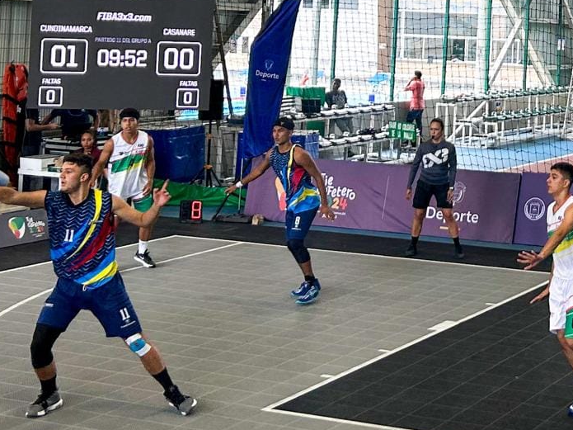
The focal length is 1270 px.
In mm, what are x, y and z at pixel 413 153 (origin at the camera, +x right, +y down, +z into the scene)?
(2980, -1435, 30012)

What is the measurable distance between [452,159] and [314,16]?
1458cm

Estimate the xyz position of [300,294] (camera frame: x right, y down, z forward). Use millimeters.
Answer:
(164, 934, 14984)

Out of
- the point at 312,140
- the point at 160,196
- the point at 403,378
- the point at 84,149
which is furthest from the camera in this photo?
the point at 312,140

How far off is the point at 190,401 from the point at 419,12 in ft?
92.0

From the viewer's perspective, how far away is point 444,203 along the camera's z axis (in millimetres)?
18295

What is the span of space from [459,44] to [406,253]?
20756mm

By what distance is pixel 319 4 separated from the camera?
3217 cm

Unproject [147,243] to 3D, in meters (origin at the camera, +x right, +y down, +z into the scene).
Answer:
(-2.02, 0.42, 18.32)

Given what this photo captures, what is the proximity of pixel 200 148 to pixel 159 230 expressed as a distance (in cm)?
283

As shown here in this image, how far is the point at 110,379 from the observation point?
11248 mm

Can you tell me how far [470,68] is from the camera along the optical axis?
3831 cm

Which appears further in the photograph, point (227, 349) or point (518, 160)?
point (518, 160)

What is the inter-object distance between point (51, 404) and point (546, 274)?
9.11m

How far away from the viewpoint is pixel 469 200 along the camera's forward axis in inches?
791

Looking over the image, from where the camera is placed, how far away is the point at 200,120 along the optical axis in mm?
22843

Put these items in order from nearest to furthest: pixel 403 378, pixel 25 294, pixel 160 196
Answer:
pixel 160 196 < pixel 403 378 < pixel 25 294

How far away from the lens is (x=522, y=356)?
41.9 ft

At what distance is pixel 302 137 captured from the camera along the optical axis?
23555mm

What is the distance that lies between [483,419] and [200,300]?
204 inches

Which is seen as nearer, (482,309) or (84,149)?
(482,309)

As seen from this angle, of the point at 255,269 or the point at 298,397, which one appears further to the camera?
the point at 255,269

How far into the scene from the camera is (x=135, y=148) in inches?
646
